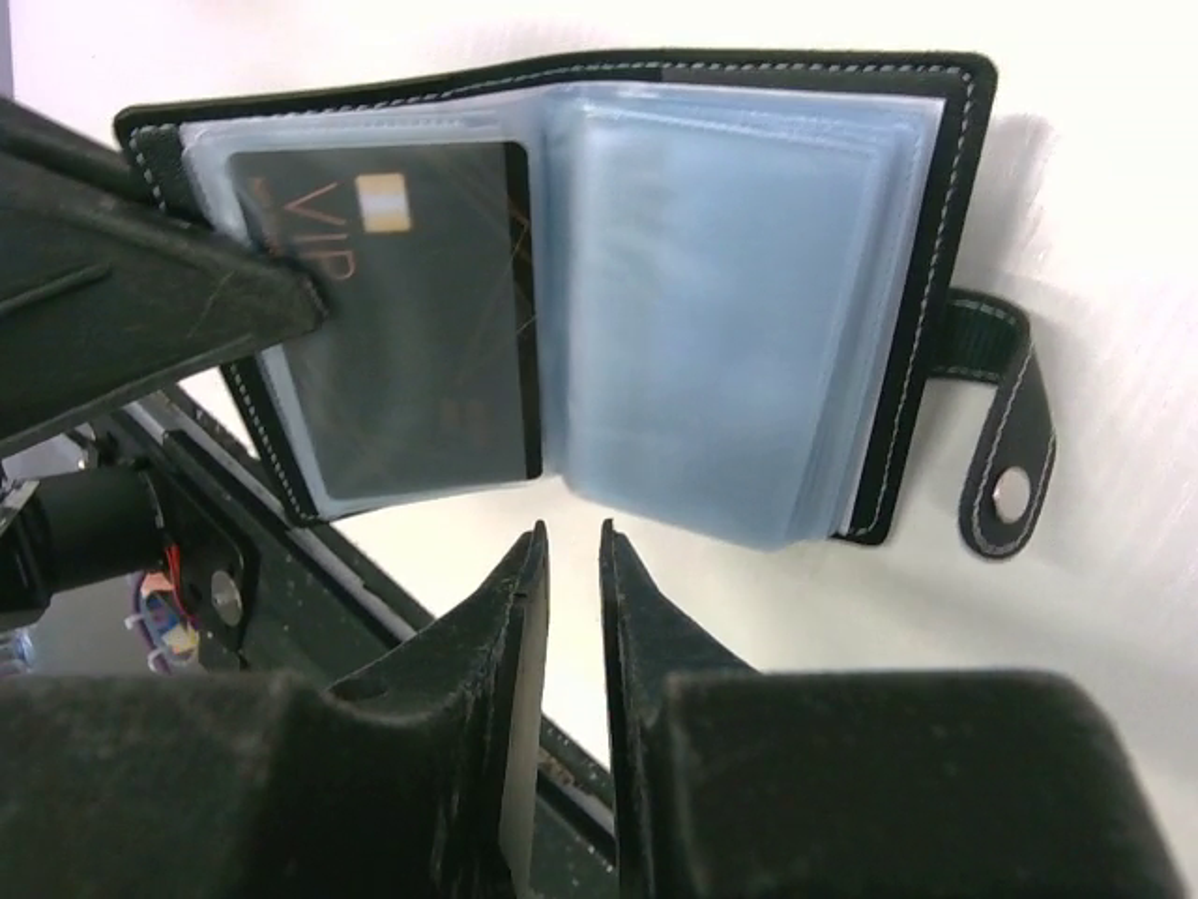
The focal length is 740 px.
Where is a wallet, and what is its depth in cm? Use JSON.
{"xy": [642, 276], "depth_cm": 14.5}
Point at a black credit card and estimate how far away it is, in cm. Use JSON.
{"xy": [418, 394], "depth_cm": 16.3}
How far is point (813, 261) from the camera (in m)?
0.133
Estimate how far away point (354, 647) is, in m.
0.327
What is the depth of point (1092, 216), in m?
0.138
